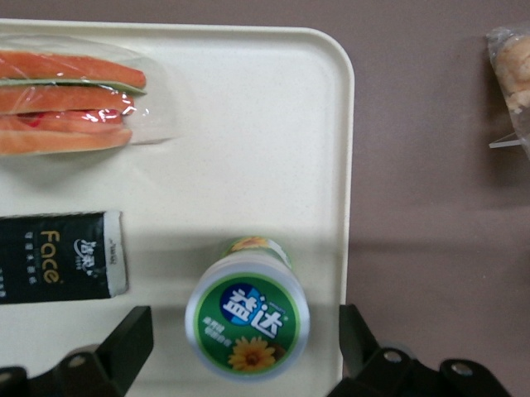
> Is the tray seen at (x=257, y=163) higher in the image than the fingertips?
yes
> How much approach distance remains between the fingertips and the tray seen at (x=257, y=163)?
around 6.9 centimeters
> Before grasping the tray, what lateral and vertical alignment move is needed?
0.2 centimeters to the right / 6.9 centimeters up
